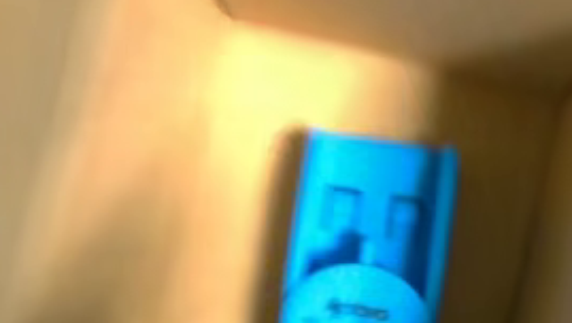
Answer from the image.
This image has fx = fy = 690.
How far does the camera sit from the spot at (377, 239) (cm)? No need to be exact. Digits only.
24
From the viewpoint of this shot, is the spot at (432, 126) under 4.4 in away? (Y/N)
N
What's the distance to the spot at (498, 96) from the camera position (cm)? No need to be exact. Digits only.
26
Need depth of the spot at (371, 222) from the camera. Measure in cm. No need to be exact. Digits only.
24
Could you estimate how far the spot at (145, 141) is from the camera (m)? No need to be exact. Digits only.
0.22
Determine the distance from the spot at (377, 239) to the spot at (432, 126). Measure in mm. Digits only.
50
